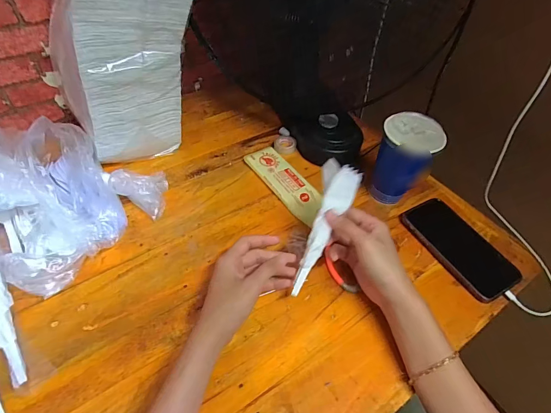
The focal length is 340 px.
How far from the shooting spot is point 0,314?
13.84 inches

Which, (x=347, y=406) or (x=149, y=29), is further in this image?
(x=149, y=29)

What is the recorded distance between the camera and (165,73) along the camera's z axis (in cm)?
45.8

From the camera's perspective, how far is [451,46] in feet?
1.384

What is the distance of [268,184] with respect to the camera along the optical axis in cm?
51.4

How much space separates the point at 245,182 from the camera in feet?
1.701

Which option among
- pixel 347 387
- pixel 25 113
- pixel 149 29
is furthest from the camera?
pixel 25 113

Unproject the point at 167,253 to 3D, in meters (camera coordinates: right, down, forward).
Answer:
(-0.136, 0.059, 0.430)

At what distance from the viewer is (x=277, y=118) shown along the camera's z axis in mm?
627

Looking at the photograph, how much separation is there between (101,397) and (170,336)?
8.0cm

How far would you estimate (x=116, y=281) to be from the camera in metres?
0.400

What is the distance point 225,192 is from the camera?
1.658 ft

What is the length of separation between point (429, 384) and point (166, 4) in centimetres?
49.8

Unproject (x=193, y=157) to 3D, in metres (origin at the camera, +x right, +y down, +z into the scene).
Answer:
(-0.131, -0.078, 0.547)

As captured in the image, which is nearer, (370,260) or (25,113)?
(370,260)

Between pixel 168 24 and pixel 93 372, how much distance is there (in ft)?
1.313

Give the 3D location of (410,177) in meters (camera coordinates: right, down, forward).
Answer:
(0.187, -0.040, 0.478)

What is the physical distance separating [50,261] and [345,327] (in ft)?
1.113

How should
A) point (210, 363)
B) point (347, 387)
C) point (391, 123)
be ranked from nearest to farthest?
point (210, 363) → point (347, 387) → point (391, 123)

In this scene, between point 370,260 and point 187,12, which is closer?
point 370,260

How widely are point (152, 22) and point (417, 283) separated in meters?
0.457

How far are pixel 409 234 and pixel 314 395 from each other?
25.4 centimetres

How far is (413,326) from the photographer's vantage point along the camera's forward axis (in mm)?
341
